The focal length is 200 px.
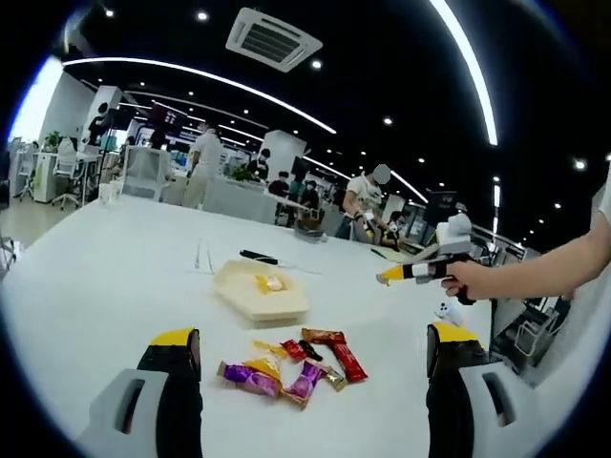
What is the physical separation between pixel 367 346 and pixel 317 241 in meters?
0.83

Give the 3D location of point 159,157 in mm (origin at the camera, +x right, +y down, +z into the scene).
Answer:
(-1421, -735, 1424)

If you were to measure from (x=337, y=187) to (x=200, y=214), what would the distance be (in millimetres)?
5035

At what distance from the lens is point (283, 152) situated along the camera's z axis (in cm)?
526.3

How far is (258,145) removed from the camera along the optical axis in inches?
220.67

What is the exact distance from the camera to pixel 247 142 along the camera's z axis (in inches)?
215.73

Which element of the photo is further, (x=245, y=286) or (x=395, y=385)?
(x=245, y=286)

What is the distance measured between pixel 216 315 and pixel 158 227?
440mm

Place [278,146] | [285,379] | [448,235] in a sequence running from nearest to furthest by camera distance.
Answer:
[285,379] → [448,235] → [278,146]

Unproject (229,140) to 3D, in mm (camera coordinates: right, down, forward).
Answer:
(-2414, -2857, 5283)

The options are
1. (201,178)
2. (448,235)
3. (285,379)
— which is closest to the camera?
(285,379)

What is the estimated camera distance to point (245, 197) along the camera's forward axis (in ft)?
3.71

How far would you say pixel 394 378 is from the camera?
26.9 centimetres

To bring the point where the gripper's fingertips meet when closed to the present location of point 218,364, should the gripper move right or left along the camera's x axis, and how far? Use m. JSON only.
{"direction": "left", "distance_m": 0.119}

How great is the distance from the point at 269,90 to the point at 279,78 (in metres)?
0.35

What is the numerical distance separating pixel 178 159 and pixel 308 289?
591.0 centimetres

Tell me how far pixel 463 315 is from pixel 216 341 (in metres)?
0.96

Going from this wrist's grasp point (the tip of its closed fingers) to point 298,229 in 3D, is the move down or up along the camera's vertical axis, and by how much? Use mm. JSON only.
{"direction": "up", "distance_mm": 82}

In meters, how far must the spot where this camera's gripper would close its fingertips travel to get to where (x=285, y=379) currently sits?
0.18

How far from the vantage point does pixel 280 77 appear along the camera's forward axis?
2.86m

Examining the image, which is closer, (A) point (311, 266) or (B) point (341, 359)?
(B) point (341, 359)

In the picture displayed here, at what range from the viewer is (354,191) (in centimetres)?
174.4

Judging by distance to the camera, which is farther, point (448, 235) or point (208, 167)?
point (208, 167)

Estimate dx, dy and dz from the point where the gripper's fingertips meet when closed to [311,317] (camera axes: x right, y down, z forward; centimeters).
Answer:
(0.7, 12.5, 28.5)

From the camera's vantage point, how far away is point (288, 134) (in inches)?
208.24

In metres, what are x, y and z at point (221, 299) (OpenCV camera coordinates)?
(-0.171, 0.125, 0.355)

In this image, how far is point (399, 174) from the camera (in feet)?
17.66
